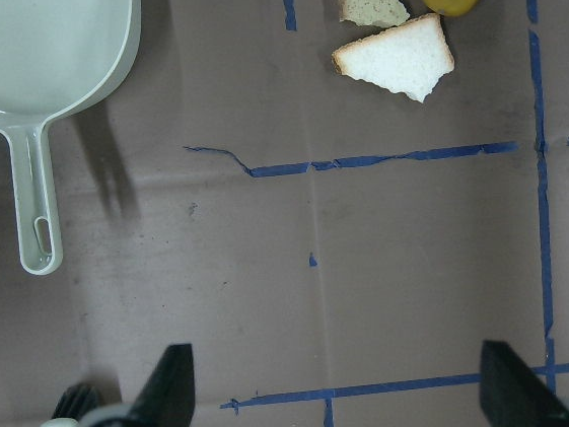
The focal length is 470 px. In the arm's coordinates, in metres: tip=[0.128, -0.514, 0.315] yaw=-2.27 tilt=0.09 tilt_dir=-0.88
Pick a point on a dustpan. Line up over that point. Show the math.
Dustpan: at (58, 11)
Where the gripper would land: (308, 232)
Error right in the image: about -0.236 m
Error up in the image: about 0.222 m
Image right, in the arm's axes = (cos(yaw), sin(yaw)) = (cos(-2.27), sin(-2.27)) = (-0.644, -0.765)
Image up, in the arm's axes = (-sin(yaw), cos(yaw)) = (0.765, -0.644)
Move = error right * image right + error up * image up = -0.236 * (-0.644, -0.765) + 0.222 * (0.765, -0.644) = (0.322, 0.038) m
New position = tip + move = (0.128, -0.514) + (0.322, 0.038) = (0.450, -0.476) m
Distance to move = sqrt(0.322^2 + 0.038^2) = 0.324 m
Lined up already (within 0.02 m)? 0.324 >= 0.02, so no
